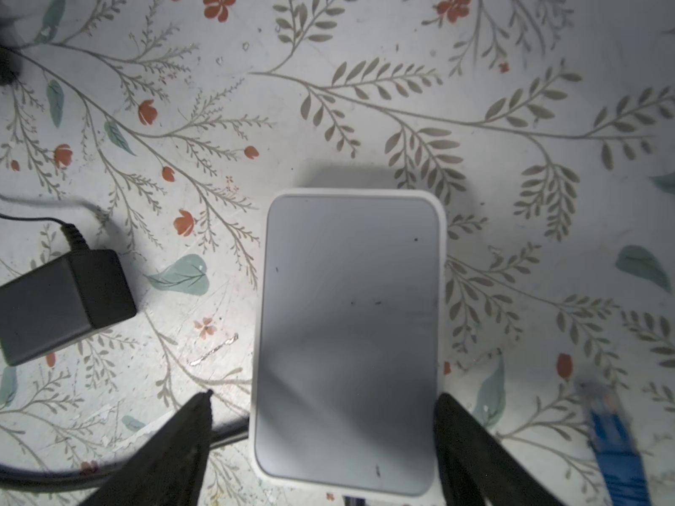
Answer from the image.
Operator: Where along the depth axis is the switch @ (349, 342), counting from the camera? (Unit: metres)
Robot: 0.103 m
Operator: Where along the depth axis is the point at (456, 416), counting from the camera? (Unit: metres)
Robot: 0.078 m
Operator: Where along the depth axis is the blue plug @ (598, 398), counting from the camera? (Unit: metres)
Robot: 0.125 m
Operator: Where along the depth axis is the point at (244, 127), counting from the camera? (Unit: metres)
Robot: 0.133 m
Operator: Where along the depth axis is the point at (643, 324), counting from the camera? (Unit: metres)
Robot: 0.122 m
